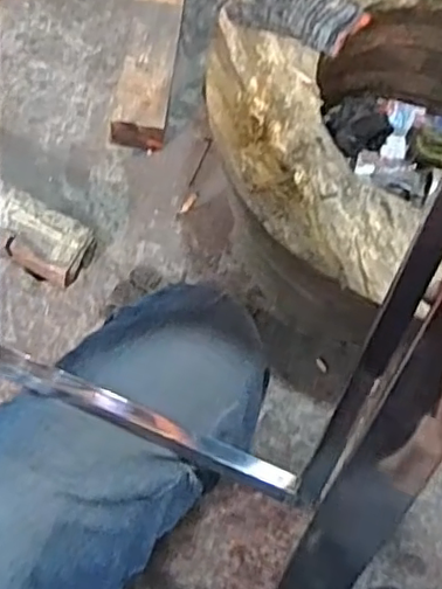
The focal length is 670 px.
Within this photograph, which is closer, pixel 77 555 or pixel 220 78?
pixel 77 555

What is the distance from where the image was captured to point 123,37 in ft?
3.95

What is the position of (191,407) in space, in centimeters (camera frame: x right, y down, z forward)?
(-2.2, 7.6, 46.8)

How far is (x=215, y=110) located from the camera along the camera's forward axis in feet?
2.47

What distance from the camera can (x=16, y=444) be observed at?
0.45 metres

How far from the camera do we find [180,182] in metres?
1.14

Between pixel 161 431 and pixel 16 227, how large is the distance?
653 millimetres

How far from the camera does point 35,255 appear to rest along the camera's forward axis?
3.333 ft

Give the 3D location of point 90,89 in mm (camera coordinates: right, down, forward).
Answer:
(-237, -375, 1177)

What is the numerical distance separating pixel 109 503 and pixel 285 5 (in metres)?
0.62

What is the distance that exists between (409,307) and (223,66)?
51.1cm

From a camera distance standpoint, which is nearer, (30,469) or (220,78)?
(30,469)

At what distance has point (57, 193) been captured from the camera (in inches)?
43.91

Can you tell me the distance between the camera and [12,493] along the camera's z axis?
43.4cm

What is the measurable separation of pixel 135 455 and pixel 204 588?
0.57 meters

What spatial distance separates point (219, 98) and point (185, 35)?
1.822 feet

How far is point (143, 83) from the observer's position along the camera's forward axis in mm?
1095

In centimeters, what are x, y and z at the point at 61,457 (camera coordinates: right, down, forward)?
(-10.8, 10.8, 44.7)

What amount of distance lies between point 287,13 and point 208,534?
0.70m

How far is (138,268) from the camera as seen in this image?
1.08 meters
